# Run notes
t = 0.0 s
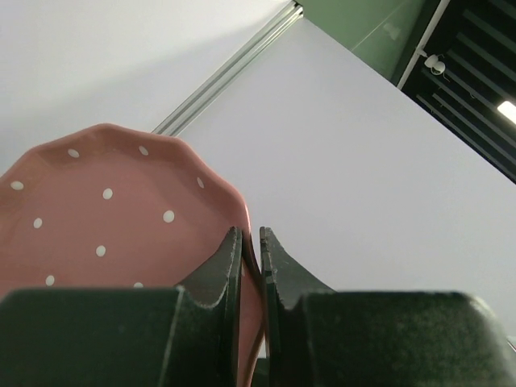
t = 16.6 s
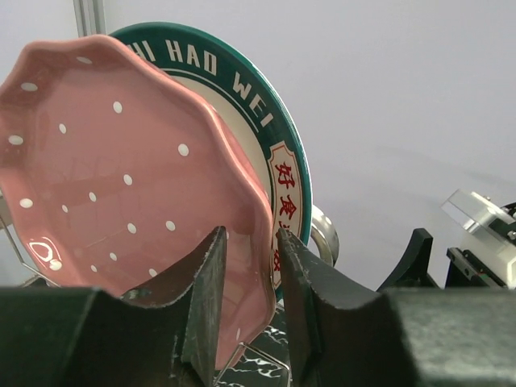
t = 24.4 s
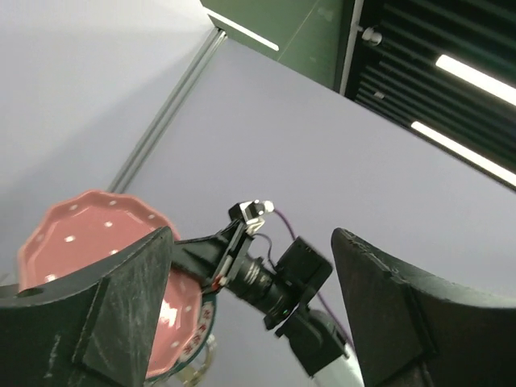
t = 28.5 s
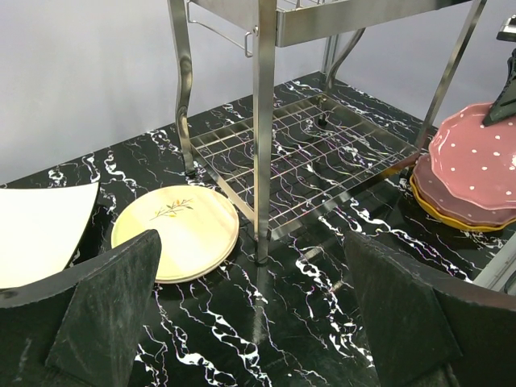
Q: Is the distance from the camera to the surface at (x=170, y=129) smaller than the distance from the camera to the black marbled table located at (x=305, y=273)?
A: No
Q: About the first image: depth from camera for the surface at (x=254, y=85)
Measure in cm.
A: I'd say 70.3 cm.
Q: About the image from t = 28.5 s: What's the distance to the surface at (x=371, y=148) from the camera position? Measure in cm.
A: Roughly 74.7 cm.
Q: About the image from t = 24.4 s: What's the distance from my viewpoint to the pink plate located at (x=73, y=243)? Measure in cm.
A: Depth: 30.6 cm.
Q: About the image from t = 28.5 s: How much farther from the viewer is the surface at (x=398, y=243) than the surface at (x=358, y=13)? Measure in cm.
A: Approximately 23.3 cm.
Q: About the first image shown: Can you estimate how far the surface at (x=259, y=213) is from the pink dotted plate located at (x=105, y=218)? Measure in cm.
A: Around 46.6 cm.
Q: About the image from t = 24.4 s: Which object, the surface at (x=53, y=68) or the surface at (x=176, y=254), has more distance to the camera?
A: That would be the surface at (x=53, y=68).
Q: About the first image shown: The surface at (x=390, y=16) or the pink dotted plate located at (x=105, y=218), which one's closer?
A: The pink dotted plate located at (x=105, y=218) is closer to the camera.
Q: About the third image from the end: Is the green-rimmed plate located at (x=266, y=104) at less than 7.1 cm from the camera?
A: No
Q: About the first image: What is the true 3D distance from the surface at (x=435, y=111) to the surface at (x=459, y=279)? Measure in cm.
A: It comes to 258.9 cm.
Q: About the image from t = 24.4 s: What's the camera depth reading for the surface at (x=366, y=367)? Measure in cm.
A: The depth is 10.8 cm.
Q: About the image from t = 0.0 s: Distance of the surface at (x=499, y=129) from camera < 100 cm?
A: No
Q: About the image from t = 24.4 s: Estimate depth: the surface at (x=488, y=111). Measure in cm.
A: Around 240.8 cm.
